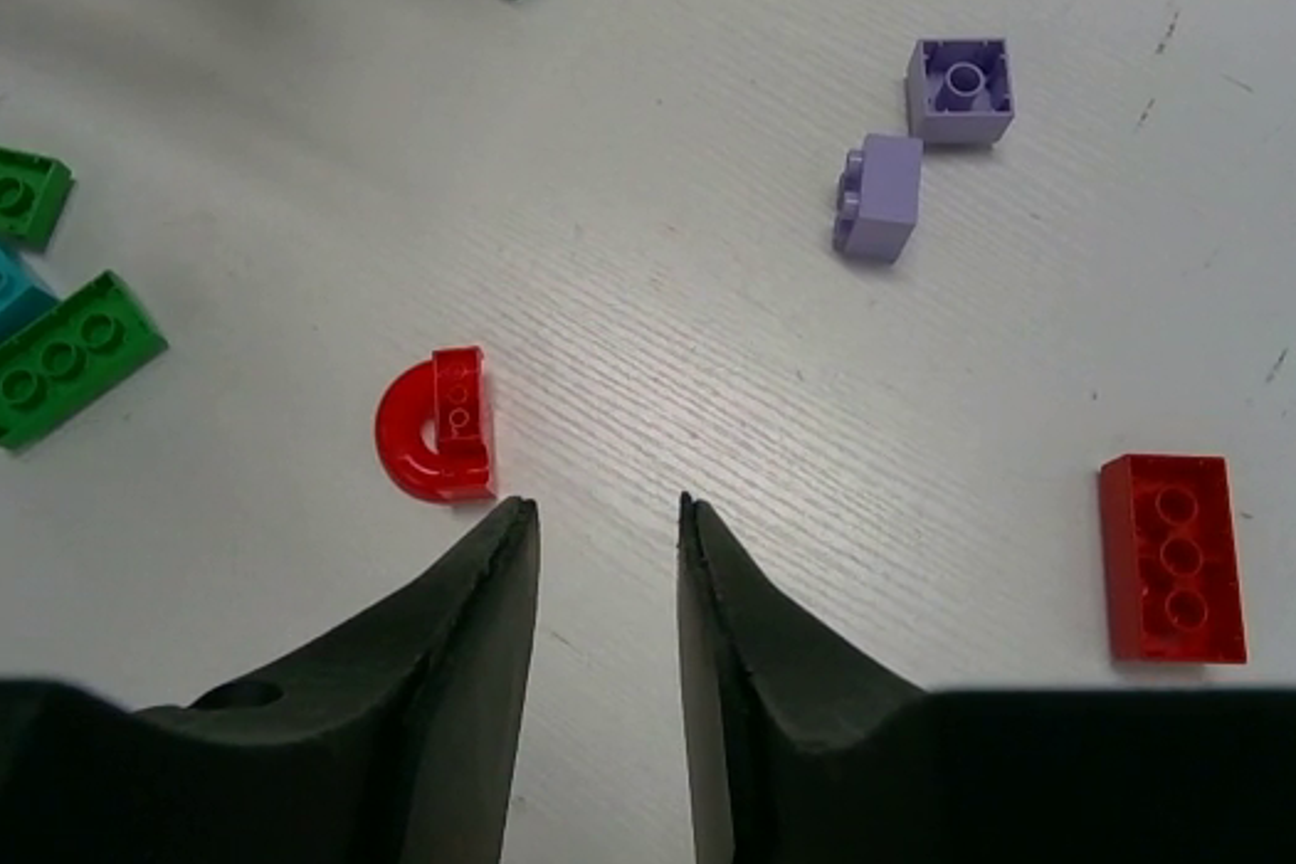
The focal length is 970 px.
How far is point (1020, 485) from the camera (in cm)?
32.5
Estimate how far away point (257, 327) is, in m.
0.346
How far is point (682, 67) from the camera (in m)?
0.369
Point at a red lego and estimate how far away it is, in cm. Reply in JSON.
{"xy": [1171, 559], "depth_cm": 30.3}
